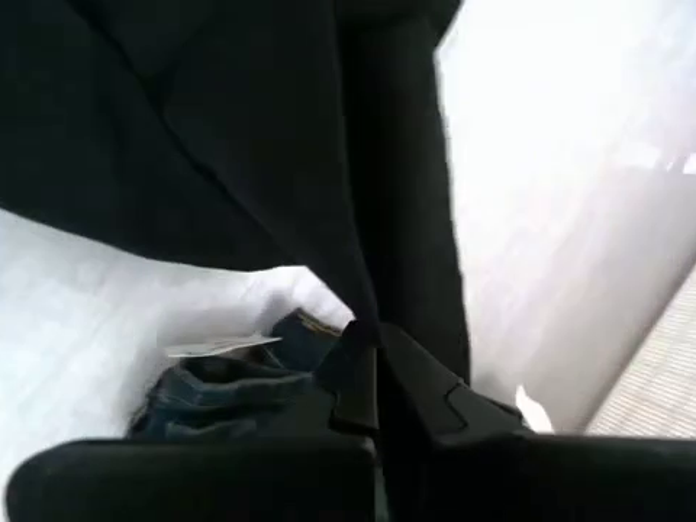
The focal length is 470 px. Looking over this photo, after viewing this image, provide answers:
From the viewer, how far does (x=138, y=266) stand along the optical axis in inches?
8.62

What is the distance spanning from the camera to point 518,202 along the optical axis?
30.8cm

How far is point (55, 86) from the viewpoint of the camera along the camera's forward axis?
0.595ft

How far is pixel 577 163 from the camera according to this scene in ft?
1.055

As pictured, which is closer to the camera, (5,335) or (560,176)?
(5,335)

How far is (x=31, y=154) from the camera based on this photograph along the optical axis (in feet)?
0.594

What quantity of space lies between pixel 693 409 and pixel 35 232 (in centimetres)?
38.6

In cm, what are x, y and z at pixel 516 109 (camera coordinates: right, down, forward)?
(10.5, -9.5, 30.0)

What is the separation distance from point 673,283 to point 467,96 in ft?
0.747

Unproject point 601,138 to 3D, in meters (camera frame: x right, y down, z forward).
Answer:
(0.171, -0.083, 0.326)

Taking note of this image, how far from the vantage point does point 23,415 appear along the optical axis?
0.671ft

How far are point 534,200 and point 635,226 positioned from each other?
9.5 centimetres

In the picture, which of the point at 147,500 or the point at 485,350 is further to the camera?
the point at 485,350

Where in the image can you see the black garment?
[395,311]

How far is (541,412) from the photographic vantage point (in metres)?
0.334

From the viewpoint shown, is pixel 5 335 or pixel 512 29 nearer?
pixel 5 335

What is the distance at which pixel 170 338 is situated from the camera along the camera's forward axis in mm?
227

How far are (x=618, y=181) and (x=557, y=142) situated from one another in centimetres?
6.1
